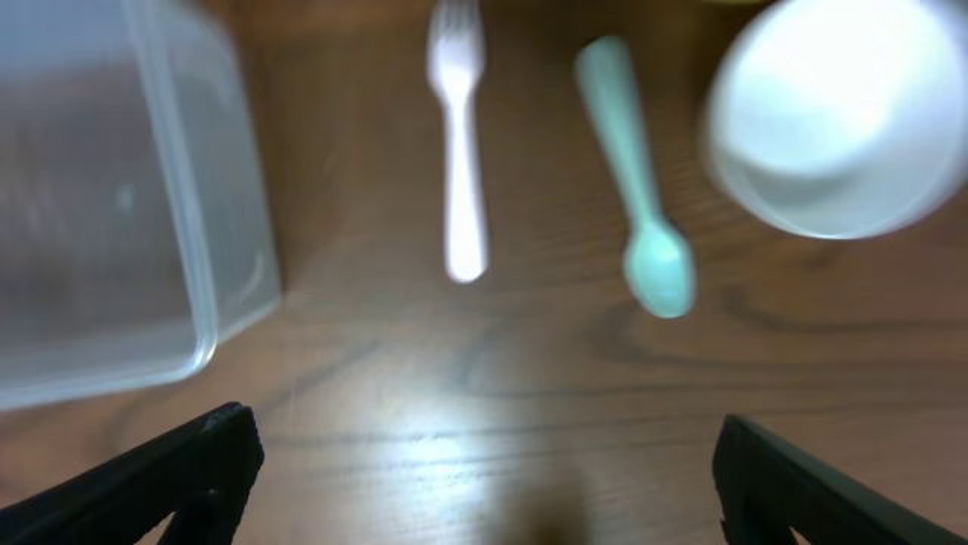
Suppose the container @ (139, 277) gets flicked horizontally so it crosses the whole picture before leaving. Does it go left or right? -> Right.
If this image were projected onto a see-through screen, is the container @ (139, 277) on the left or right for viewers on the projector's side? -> Left.
